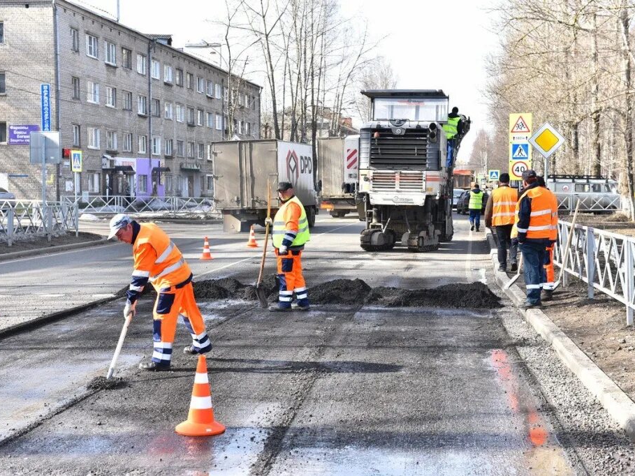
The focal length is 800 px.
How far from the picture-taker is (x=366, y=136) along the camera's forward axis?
62.6 feet

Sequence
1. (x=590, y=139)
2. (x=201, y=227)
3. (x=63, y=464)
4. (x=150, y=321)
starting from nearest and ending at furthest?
1. (x=63, y=464)
2. (x=150, y=321)
3. (x=201, y=227)
4. (x=590, y=139)

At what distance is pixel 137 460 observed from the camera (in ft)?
15.6

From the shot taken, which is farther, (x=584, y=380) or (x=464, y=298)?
(x=464, y=298)

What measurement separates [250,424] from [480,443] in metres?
1.54

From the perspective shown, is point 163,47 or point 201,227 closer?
point 201,227

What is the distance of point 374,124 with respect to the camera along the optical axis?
62.3 feet

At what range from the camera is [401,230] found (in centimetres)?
1985

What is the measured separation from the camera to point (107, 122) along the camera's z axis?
4681 cm

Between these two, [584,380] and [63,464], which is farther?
[584,380]

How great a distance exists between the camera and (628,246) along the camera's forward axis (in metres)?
8.70

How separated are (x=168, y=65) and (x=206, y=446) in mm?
53461

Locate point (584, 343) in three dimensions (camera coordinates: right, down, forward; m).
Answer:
(2.67, 1.06, 8.03)

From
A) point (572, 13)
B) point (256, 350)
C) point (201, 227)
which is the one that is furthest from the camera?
point (201, 227)

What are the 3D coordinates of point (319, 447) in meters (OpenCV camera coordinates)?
(0.01, 1.31, 5.01)

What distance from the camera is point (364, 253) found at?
19841 millimetres

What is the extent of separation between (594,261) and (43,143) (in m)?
16.6

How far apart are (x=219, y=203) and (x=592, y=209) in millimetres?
24005

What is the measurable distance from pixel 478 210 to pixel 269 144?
7681 millimetres

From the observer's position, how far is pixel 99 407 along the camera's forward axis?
19.5ft

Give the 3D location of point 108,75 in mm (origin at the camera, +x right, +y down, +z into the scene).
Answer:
(-12202, -9530, 46933)

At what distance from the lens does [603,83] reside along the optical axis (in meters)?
27.6

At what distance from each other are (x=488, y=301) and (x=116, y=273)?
296 inches
